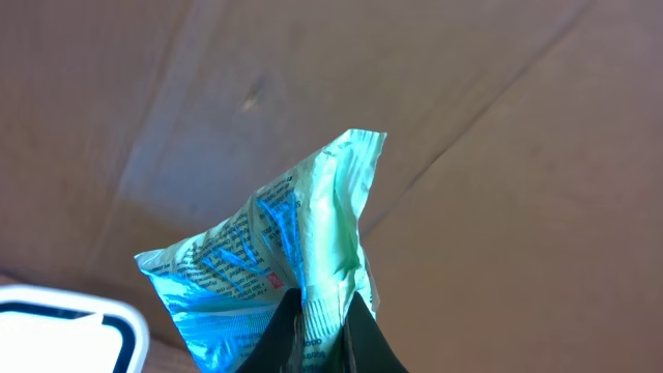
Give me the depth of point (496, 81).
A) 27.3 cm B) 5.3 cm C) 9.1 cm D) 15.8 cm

D)

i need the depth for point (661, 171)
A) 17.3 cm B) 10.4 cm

A)

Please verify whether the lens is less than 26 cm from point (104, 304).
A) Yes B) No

A)

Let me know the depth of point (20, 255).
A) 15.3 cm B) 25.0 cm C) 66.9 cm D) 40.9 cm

B)

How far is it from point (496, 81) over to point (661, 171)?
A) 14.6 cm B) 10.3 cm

B)

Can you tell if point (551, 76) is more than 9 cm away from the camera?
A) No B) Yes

B)

